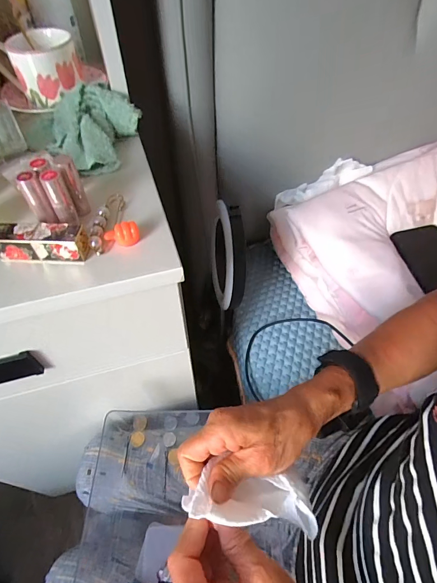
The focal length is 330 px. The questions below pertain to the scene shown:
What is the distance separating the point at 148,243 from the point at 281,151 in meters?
0.401

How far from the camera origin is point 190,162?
581 mm

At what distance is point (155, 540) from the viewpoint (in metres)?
0.363

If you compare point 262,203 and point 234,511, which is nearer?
point 234,511

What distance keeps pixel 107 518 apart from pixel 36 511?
0.553 meters

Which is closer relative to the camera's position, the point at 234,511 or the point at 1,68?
the point at 234,511

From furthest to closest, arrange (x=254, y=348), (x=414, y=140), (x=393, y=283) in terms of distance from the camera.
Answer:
(x=414, y=140) > (x=254, y=348) > (x=393, y=283)

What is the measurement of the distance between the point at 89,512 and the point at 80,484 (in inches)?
1.99

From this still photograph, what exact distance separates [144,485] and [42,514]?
24.61 inches

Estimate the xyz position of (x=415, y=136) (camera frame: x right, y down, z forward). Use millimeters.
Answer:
(431, -334, 781)

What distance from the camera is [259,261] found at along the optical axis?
2.354 ft

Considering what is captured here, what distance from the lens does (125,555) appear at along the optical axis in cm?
37.6

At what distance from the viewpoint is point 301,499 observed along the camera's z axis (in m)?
0.238

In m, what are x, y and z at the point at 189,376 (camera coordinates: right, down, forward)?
(-0.042, 0.121, 0.456)

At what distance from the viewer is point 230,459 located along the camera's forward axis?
25.0cm

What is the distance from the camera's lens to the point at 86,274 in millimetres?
274

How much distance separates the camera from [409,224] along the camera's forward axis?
21.60 inches

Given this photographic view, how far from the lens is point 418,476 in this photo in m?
0.197

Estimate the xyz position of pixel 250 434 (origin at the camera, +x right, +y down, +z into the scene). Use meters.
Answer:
(0.024, 0.109, 0.244)

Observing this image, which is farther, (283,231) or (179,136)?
(283,231)

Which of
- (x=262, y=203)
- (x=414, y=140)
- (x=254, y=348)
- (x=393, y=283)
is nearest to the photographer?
(x=393, y=283)

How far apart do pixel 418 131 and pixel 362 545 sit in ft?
2.692

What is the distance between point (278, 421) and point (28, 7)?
1.909ft
